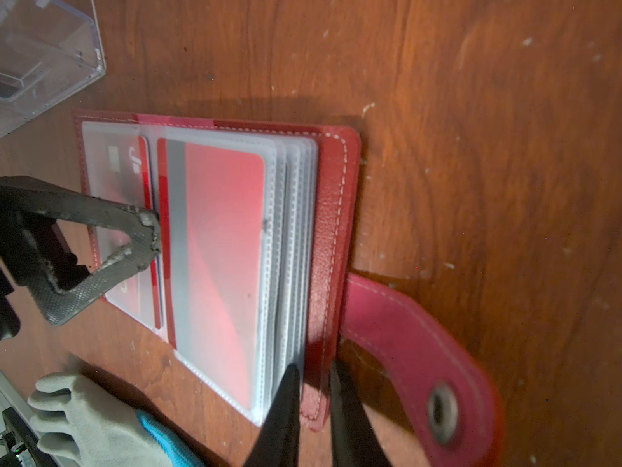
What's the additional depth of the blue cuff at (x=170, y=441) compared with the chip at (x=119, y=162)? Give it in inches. The additional distance from the camera to the blue cuff at (x=170, y=441), beyond the chip at (x=119, y=162), is 1.6 inches.
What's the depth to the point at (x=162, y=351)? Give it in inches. In camera coordinates, the point at (x=162, y=351) has a depth of 6.2 inches.
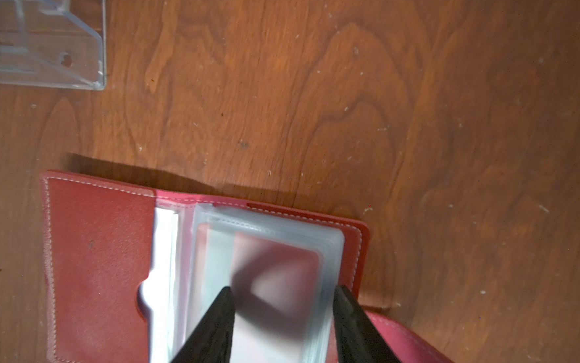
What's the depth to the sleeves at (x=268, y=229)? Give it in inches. In camera coordinates, the sleeves at (x=268, y=229) has a depth of 3.7 inches.
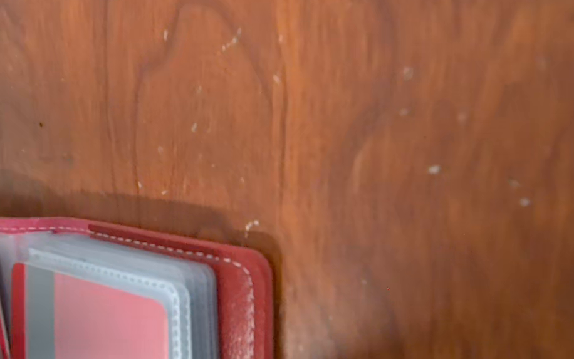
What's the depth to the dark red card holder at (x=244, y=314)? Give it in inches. In camera coordinates, the dark red card holder at (x=244, y=314) has a depth of 3.3 inches.
